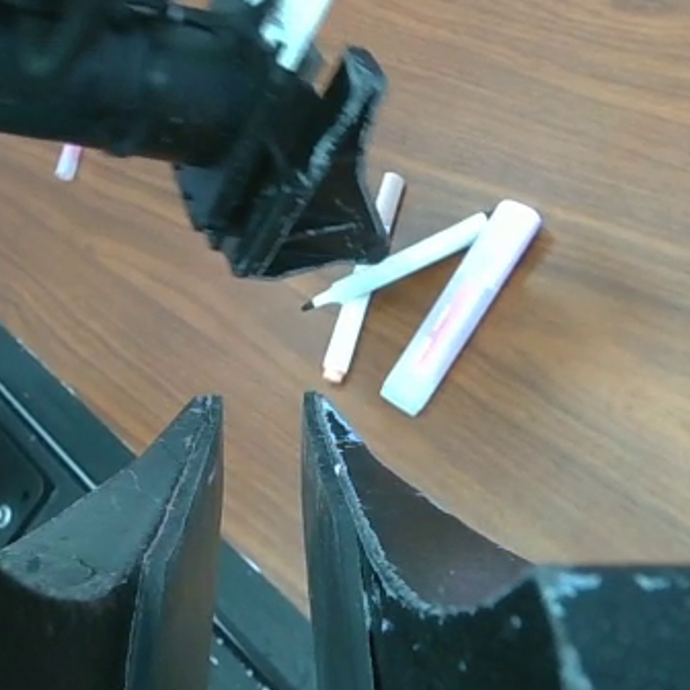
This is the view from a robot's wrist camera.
Q: Exercise: find the lateral displacement from the fingertips to the white pen near (450, 241). (Unit: cm) Use signs: + is left.
A: -9.8
Q: need to line the fingers up with the white marker near (487, 263), which way, left or right?
A: right
Q: Forward distance along the approach axis, fingertips to the white marker near (487, 263)? (Unit: cm)
A: 19.0
